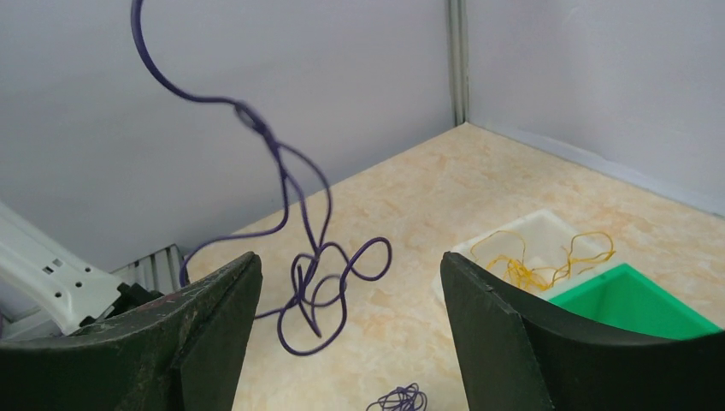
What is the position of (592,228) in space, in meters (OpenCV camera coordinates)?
(0.348, 0.030, 0.556)

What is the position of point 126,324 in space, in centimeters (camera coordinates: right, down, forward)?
(-4.9, 2.4, 7.6)

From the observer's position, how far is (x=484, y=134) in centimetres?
84.9

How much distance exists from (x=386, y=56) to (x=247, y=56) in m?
0.29

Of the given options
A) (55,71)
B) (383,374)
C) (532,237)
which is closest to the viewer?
(383,374)

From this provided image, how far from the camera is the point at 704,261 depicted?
472 millimetres

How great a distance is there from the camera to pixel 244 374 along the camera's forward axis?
1.559 feet

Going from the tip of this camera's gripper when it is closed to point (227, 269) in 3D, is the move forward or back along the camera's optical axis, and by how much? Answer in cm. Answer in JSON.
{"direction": "back", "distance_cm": 3.0}

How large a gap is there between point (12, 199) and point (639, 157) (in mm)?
1028

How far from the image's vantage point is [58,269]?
375mm

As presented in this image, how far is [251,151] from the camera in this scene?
0.73 m

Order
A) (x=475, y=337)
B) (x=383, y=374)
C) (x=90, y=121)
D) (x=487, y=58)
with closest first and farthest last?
(x=475, y=337)
(x=383, y=374)
(x=90, y=121)
(x=487, y=58)

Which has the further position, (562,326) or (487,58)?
(487,58)

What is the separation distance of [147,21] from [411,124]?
1.853ft

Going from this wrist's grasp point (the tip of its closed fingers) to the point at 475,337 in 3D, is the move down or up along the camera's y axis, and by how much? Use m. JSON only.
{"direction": "down", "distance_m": 0.018}

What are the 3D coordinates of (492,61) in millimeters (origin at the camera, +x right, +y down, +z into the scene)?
(282, -319, 801)

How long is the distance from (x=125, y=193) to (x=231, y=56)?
0.31m

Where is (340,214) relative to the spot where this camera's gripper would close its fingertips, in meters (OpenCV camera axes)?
(-0.038, -0.008, 0.563)

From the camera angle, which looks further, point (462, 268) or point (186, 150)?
point (186, 150)

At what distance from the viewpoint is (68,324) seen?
366 mm

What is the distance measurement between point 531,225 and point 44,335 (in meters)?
0.77

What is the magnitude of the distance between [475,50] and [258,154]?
531 mm

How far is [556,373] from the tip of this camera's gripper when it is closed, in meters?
0.09

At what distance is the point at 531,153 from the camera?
74.7cm

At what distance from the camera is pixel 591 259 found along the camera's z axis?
0.40 meters

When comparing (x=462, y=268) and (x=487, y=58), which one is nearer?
(x=462, y=268)

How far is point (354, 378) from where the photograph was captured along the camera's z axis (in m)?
0.44
